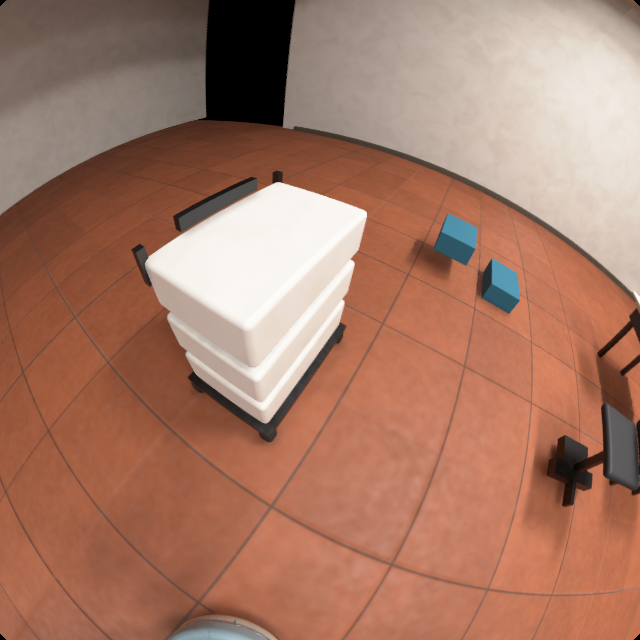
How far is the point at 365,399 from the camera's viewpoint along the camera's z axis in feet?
4.339

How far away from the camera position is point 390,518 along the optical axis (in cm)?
94.4

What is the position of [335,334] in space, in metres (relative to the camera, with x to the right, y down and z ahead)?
(0.081, 0.076, 1.414)

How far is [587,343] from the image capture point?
72.00 inches

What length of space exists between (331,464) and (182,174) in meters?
3.753

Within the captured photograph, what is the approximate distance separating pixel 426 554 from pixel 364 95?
629.2cm

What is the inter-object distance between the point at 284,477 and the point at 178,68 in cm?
928.9

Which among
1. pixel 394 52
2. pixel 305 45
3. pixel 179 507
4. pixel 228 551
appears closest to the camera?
pixel 228 551

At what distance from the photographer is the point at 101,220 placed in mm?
2177

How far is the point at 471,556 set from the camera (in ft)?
2.604

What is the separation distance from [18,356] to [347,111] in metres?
6.245

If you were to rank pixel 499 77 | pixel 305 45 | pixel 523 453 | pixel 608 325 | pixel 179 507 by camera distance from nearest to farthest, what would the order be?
pixel 179 507
pixel 523 453
pixel 608 325
pixel 499 77
pixel 305 45

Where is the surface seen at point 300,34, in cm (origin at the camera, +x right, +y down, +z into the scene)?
(-40.7, -595.2, 335.2)

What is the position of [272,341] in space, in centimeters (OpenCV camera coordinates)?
(-12.2, 5.5, 68.3)

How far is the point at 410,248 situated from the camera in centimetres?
226.4

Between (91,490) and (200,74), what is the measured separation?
9642 millimetres

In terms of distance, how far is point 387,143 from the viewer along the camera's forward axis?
4483 millimetres

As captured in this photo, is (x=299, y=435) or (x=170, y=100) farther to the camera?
(x=170, y=100)

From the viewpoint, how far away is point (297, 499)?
3.205 feet

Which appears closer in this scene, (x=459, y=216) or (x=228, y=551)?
(x=228, y=551)

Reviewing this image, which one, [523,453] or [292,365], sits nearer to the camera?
[292,365]

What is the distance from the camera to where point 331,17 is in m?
2.864

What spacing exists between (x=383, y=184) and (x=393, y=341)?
2.581m
